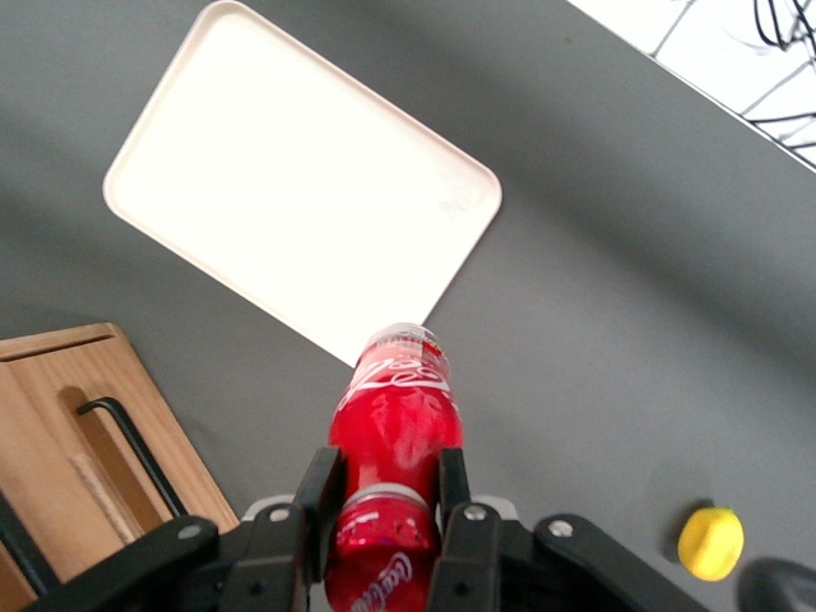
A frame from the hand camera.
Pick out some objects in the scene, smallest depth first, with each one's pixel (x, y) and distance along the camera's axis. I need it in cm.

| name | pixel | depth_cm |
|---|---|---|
| wooden drawer box | [79, 488] | 40.4 |
| yellow plastic lemon | [710, 543] | 54.4 |
| white rectangular tray | [262, 163] | 54.5 |

